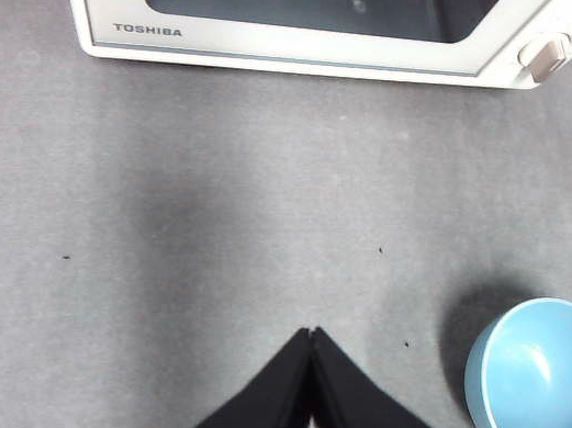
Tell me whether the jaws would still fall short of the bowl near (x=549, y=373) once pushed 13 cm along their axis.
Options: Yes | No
Yes
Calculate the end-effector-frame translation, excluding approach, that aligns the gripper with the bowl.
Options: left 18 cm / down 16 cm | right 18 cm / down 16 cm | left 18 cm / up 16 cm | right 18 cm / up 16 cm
right 18 cm / down 16 cm
